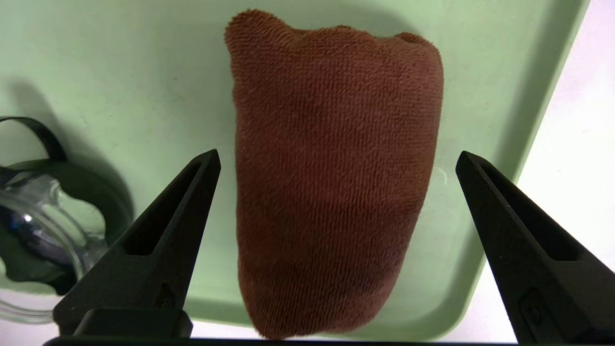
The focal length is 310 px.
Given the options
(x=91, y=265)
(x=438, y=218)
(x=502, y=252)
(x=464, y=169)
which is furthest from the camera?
(x=438, y=218)

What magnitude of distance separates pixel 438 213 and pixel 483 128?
0.164 ft

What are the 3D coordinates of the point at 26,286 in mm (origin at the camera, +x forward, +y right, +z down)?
(169, -155, 61)

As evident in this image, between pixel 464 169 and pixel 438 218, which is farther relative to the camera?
pixel 438 218

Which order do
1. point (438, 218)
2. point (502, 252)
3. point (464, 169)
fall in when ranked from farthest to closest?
point (438, 218), point (464, 169), point (502, 252)

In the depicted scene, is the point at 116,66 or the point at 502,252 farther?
the point at 116,66

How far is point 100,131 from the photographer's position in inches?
6.56

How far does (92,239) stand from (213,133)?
0.246 feet

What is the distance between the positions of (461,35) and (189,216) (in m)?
0.13

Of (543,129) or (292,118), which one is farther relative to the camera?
(543,129)

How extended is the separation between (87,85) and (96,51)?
0.02m

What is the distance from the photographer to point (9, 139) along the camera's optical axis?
0.564 feet

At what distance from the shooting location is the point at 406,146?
101 mm

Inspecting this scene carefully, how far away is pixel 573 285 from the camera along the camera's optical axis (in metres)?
0.07

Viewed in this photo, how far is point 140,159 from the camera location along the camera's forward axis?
0.17 meters

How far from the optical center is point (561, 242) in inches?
3.01

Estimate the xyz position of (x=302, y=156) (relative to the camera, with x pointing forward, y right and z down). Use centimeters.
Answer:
(9.9, -0.2, -0.6)

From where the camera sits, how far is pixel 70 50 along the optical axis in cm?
15.0

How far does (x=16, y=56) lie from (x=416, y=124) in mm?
192

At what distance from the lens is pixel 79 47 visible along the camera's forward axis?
0.15 m

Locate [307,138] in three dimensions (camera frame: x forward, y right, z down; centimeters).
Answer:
(9.7, -0.1, -1.1)

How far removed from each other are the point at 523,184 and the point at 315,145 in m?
0.13

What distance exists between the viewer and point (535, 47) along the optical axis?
0.14 meters
